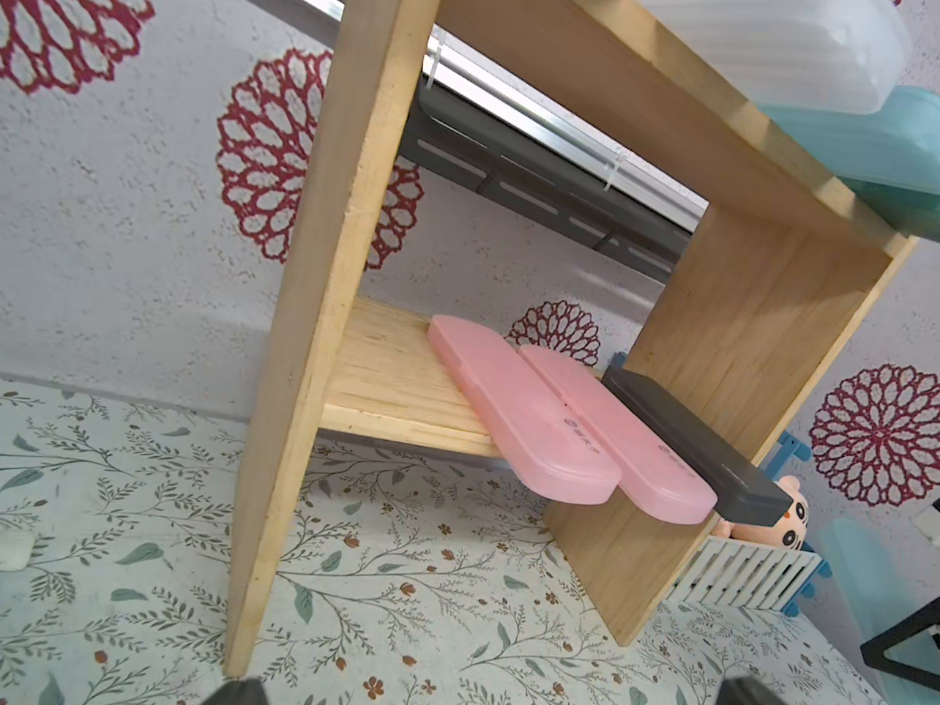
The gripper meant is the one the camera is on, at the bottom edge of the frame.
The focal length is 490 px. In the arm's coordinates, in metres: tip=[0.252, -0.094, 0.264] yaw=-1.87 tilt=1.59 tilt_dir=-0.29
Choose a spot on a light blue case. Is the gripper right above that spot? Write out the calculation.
Light blue case: pixel (916, 145)
Spot straight below the gripper: below the picture
Offset right in the picture ≈ 0.130 m
Offset up in the picture ≈ 0.186 m
Picture right, in the arm's axes = (cos(yaw), sin(yaw)) = (cos(-1.87), sin(-1.87)) = (-0.295, -0.956)
Picture up, in the arm's axes = (-sin(yaw), cos(yaw)) = (0.956, -0.295)
Move = offset right × picture right + offset up × picture up = 0.130 × (-0.295, -0.956) + 0.186 × (0.956, -0.295) = (0.139, -0.179) m
Target = tip + move = (0.252, -0.094) + (0.139, -0.179) = (0.391, -0.273) m
Length of the move = √(0.139² + (-0.179)²) = 0.227 m
Lined up (within 0.02 m)? 0.227 ≥ 0.02, so no
